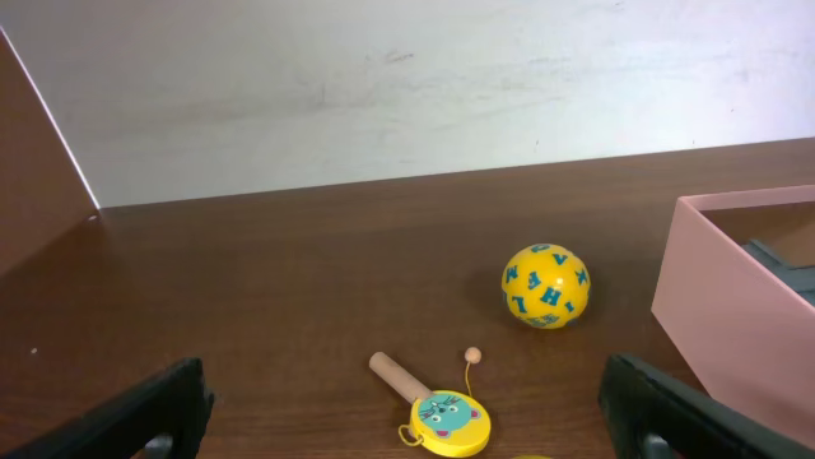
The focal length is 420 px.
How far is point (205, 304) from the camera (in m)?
0.425
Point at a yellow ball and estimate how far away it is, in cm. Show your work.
Pixel: (544, 282)
Edge pixels: (502, 286), (590, 286)
Size in pixels = 590 - 502 = 88 px
Physical size ~ 6.7 cm
Distance = focal length * physical size / size in pixels = 420 * 6.7 / 88 = 32.0 cm
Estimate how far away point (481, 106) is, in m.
0.594
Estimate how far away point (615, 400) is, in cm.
9.0
